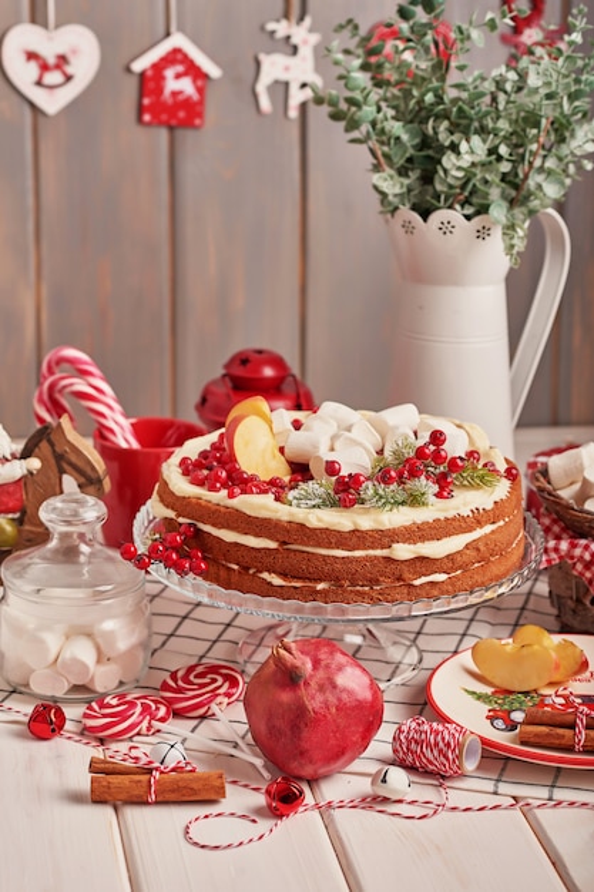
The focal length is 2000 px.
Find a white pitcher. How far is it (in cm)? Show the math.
Pixel: (467, 318)
Edge pixels: (465, 218), (493, 443)
Span in the image = √((493 − 465)² + (443 − 218)²) = 227 px
Physical span ≈ 18.2 cm
Depth = focal length × physical span / span in the image = 2000 × 18.2 / 227 = 160.4 cm
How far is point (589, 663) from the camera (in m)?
1.334
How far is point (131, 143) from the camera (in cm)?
192.3
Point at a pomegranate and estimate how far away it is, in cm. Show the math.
Pixel: (312, 707)
Edge pixels: (285, 640), (334, 771)
Span in the image = √((334 − 285)² + (771 − 640)²) = 140 px
Physical span ≈ 8.3 cm
Depth = focal length × physical span / span in the image = 2000 × 8.3 / 140 = 118.6 cm
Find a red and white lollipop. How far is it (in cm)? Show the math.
Pixel: (150, 723)
Edge pixels: (86, 707), (262, 760)
Span in the image = √((262 − 86)² + (760 − 707)²) = 184 px
Physical span ≈ 11.6 cm
Depth = focal length × physical span / span in the image = 2000 × 11.6 / 184 = 126.1 cm
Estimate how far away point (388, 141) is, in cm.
155.8
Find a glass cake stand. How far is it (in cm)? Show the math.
Pixel: (339, 619)
Edge pixels: (151, 573), (522, 584)
Span in the image = √((522 − 151)² + (584 − 573)²) = 371 px
Physical span ≈ 25.1 cm
Depth = focal length × physical span / span in the image = 2000 × 25.1 / 371 = 135.3 cm
